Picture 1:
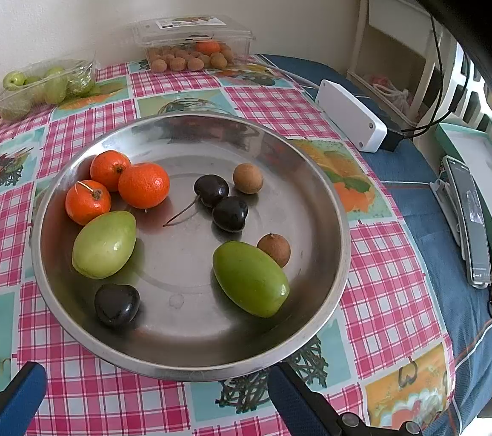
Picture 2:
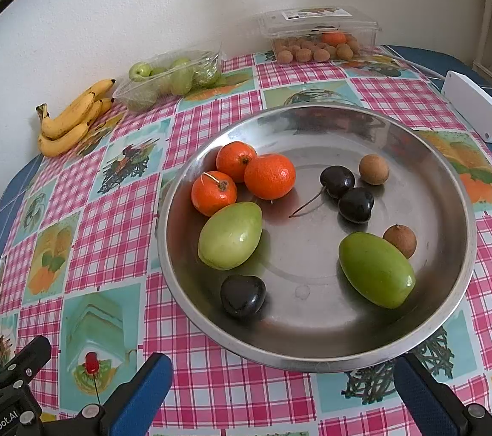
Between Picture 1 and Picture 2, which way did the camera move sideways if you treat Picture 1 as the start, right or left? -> left
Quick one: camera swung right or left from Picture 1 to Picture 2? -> left
